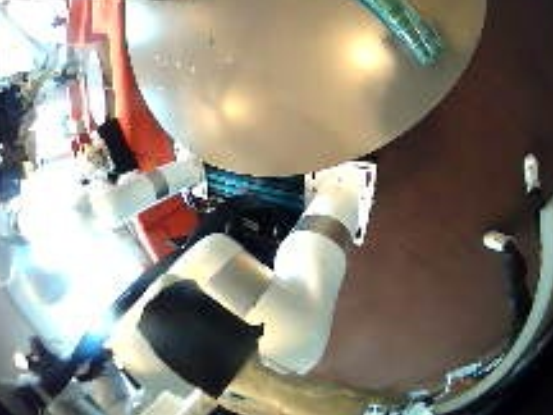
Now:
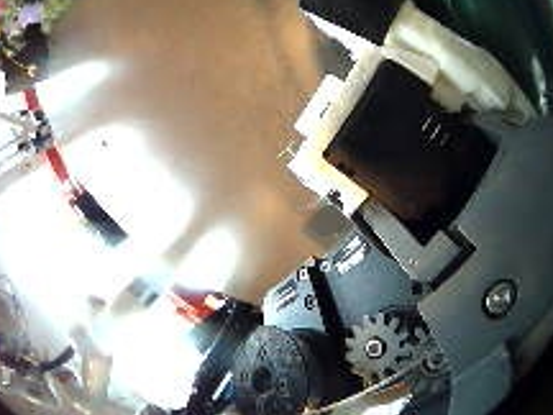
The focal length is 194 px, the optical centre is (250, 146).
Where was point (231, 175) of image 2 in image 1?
[300, 48]
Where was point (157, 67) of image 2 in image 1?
[284, 5]
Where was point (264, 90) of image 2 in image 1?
[322, 18]
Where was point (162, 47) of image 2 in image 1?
out of view
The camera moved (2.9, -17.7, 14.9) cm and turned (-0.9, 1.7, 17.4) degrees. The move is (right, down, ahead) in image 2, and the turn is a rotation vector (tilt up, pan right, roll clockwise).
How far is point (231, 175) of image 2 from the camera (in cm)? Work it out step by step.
In image 1: (300, 48)
Lens distortion: too large to triangulate
Depth by eye ~ 10.9 cm
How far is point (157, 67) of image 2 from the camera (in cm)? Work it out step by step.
In image 1: (284, 5)
Lens distortion: too large to triangulate
Depth by eye ~ 9.7 cm
